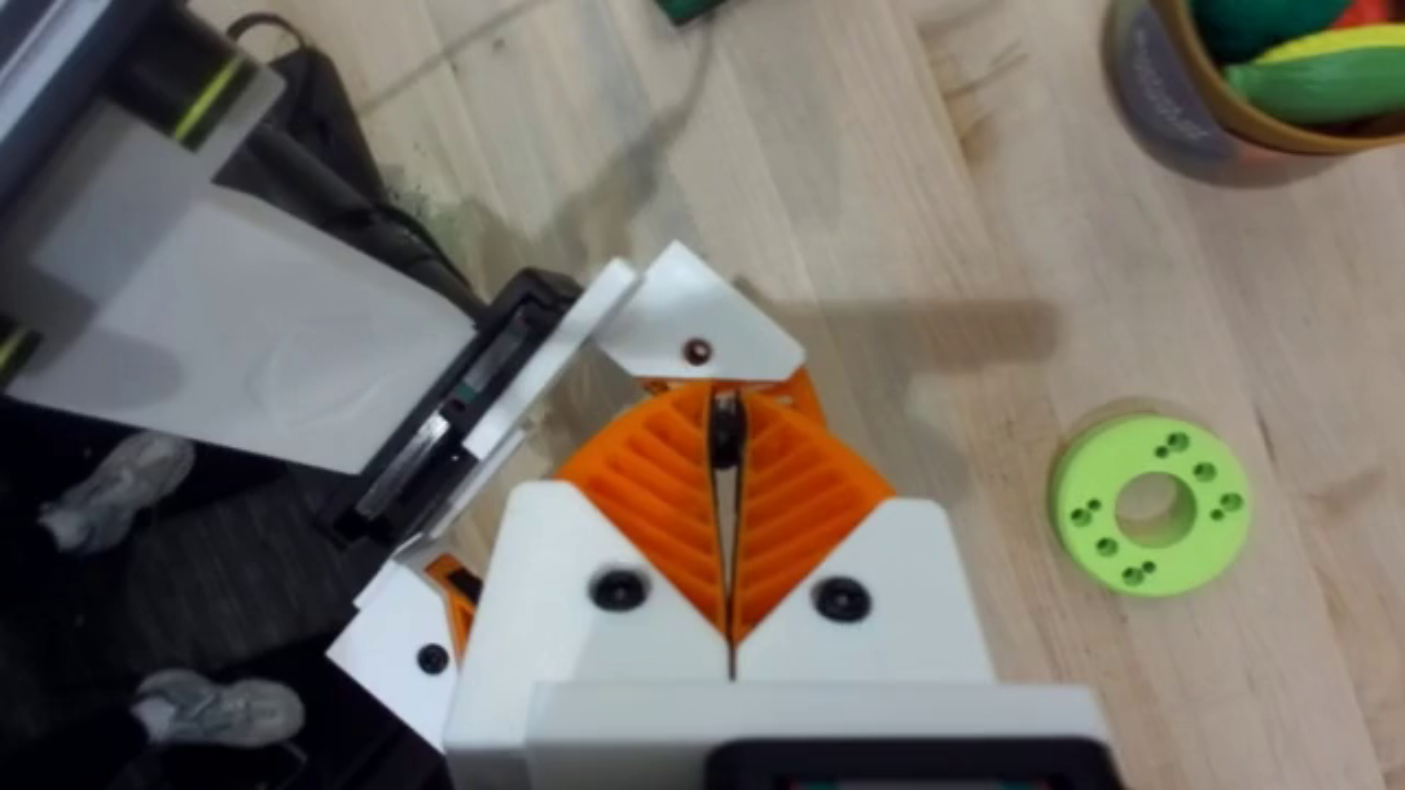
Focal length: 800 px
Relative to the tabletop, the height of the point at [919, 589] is 31.7 centimeters.
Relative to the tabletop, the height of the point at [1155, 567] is 1.9 centimeters.
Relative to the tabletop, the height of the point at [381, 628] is 18.2 centimeters.
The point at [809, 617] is 32.3 centimeters above the tabletop.
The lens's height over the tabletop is 41.3 centimeters.
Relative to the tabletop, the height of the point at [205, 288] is 25.0 centimeters.
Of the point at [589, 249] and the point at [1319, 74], the point at [1319, 74] is higher.
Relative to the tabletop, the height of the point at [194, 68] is 27.9 centimeters.
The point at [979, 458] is 0.0 centimeters above the tabletop.
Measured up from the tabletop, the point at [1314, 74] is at 9.6 centimeters.
